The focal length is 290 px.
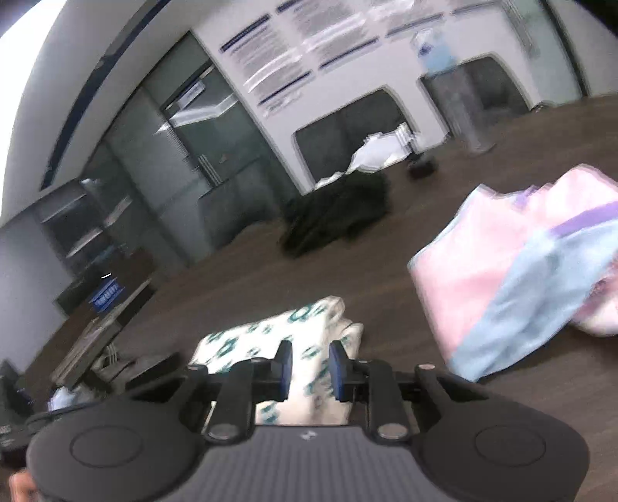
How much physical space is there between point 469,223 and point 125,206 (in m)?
4.33

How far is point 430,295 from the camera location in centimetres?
23.3

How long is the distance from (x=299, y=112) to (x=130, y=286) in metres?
2.15

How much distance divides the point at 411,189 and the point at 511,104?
109.7 cm

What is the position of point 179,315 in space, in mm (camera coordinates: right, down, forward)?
(-304, 83, 613)

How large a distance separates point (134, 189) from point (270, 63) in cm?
243.6

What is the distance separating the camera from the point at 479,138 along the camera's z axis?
16.98 inches

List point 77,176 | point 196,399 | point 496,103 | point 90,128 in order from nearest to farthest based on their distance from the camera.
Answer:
point 196,399 < point 496,103 < point 90,128 < point 77,176

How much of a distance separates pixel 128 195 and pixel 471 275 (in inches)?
166.97

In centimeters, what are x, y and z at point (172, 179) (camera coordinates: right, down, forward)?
(-168.2, -121.1, 306.7)

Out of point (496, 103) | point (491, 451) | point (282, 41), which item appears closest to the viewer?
point (491, 451)

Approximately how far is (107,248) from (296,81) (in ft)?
11.67

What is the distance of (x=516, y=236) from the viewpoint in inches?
6.07

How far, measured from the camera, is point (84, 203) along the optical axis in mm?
3328

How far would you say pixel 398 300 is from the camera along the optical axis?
26.5cm

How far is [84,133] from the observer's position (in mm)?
2376

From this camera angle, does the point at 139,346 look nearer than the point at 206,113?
Yes

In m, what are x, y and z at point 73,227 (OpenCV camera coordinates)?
(-3.535, -0.773, 3.137)

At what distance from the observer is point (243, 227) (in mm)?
1344

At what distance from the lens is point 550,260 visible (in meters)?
0.13

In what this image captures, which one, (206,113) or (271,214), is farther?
(206,113)

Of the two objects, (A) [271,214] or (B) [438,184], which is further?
(A) [271,214]

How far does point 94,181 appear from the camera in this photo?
10.592 ft
